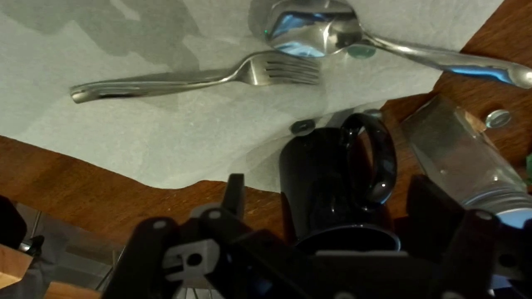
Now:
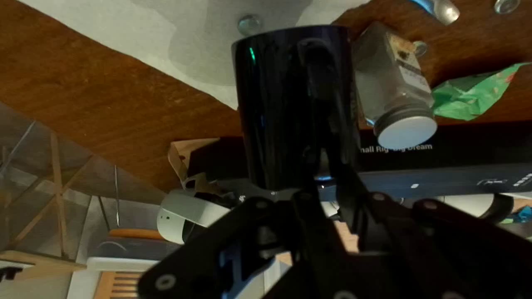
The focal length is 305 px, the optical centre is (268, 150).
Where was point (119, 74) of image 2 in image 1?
[195, 198]
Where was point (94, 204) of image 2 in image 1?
[189, 298]
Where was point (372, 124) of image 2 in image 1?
hidden
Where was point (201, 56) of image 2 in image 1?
[266, 170]
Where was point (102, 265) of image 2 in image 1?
out of view
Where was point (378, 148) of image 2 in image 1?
hidden
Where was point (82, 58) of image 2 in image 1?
[163, 192]
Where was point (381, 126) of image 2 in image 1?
hidden
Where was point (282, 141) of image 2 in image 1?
moved
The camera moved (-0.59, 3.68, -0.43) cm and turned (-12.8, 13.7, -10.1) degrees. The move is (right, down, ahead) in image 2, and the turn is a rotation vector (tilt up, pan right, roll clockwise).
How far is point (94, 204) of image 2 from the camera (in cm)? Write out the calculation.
In image 1: (189, 298)
Lens distortion: small
With the camera's turn undone = (189, 298) rotated by (12.8, -13.7, 10.1) degrees = (94, 209)
Disparity in y = 209 - 204 = 5 px, too small to triangulate
Depth by eye: about 223.4 cm
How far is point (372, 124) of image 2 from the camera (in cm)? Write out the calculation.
In image 1: hidden, so can't triangulate
Depth by eye: about 23.9 cm
